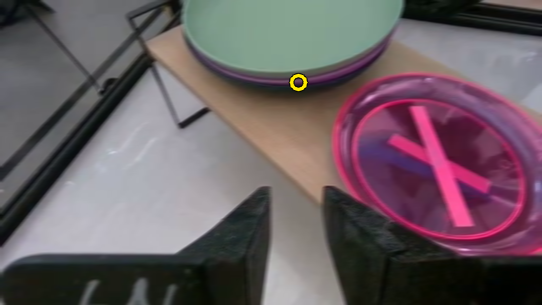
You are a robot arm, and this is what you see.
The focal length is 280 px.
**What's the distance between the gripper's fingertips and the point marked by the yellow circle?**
roughly 129 millimetres

